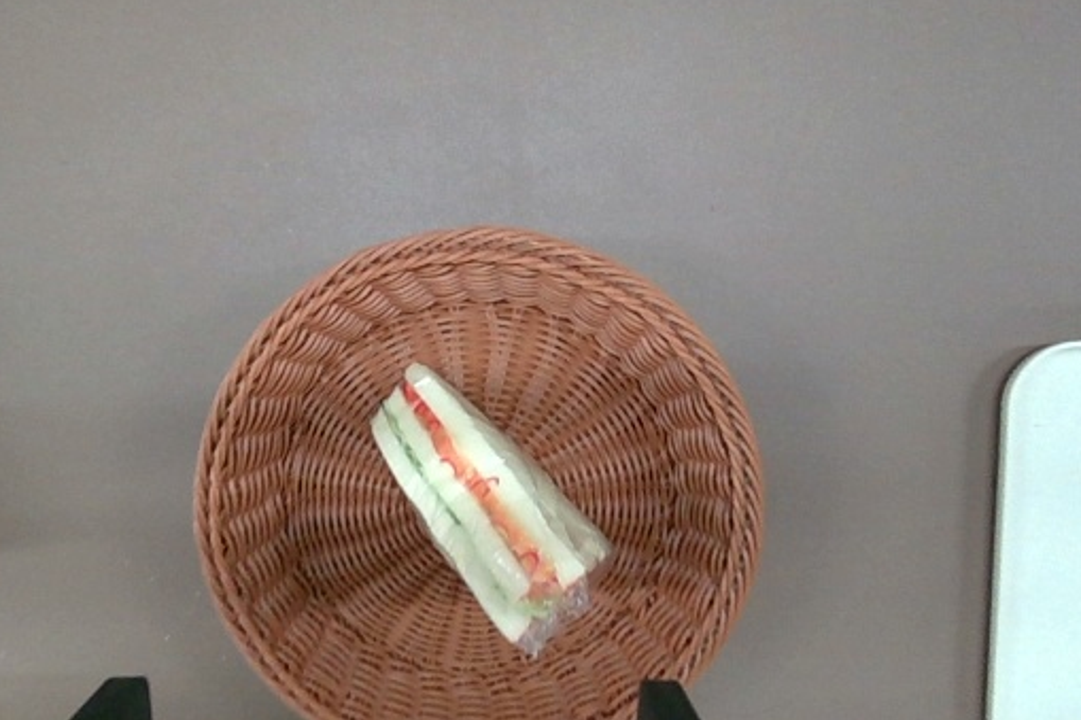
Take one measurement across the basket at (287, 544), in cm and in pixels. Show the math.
Physical span ≈ 29.1 cm
Opposite edges: (262, 672), (696, 325)
Span in the image = sqrt((696 - 262)^2 + (672 - 325)^2) = 556 px
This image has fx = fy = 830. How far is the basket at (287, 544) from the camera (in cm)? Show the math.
Depth = focal length * physical span / span in the image = 830 * 29.1 / 556 = 43.4 cm
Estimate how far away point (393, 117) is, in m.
0.441
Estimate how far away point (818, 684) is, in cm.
49.7
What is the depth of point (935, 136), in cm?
43.6
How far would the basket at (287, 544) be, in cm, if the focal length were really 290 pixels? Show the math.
Depth = focal length * physical span / span in the image = 290 * 29.1 / 556 = 15.2 cm
